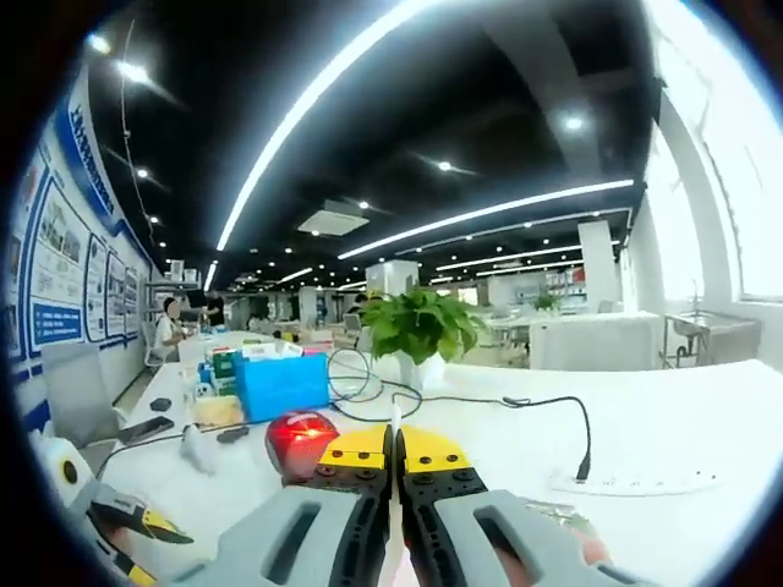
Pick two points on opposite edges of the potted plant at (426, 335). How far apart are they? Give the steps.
Real size ≈ 23.7 cm
Opposite edges: (389, 299), (451, 360)
Size in pixels = √((451 - 389)² + (360 - 299)²) = 87 px
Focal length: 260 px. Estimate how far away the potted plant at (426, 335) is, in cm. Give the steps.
Depth = focal length × real size / size in pixels = 260 × 23.7 / 87 = 70.8 cm
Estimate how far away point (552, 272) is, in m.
4.609
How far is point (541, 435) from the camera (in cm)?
38.2
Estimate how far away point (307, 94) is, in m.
1.339
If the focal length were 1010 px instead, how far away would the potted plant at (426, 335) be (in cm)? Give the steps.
Depth = focal length × real size / size in pixels = 1010 × 23.7 / 87 = 275.1 cm
